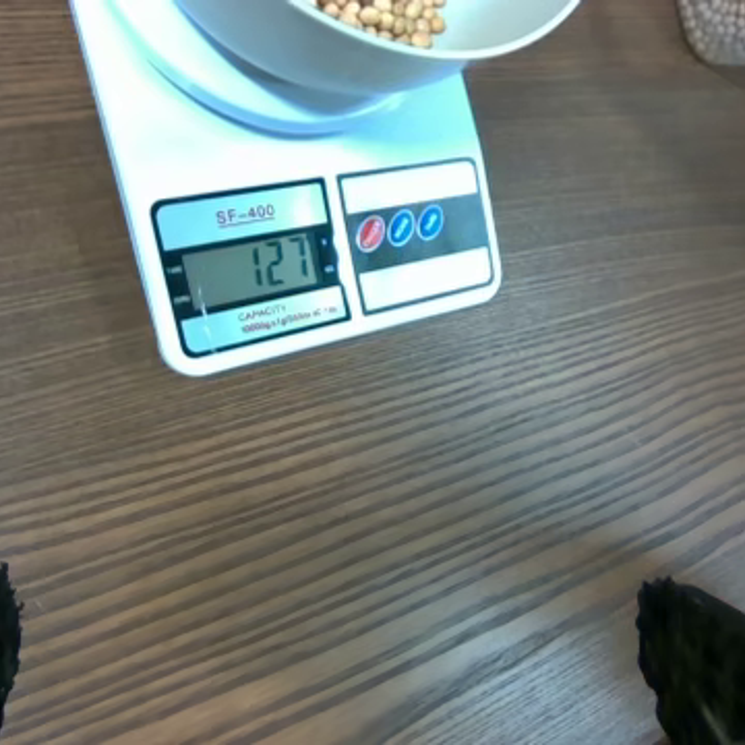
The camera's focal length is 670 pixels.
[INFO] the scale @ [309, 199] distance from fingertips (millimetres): 187
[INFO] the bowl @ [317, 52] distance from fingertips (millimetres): 155
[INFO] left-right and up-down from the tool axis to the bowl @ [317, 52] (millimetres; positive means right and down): (-8, -71)
